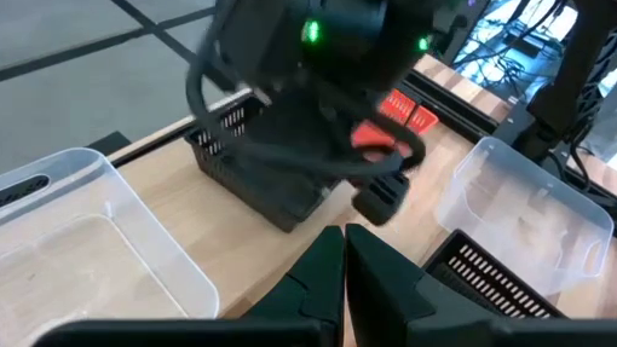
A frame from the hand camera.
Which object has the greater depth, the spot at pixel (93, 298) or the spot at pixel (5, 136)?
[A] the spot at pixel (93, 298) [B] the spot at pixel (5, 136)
B
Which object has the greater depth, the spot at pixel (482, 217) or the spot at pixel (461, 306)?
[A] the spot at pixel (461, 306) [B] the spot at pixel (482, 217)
B
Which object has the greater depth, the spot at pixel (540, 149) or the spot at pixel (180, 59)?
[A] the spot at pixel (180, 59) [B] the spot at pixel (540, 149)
A
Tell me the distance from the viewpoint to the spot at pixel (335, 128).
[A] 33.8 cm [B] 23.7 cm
B
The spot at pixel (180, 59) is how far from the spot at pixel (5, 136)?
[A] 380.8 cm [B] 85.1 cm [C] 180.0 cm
B
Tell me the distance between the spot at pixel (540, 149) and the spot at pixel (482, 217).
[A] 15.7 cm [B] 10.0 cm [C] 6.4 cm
A
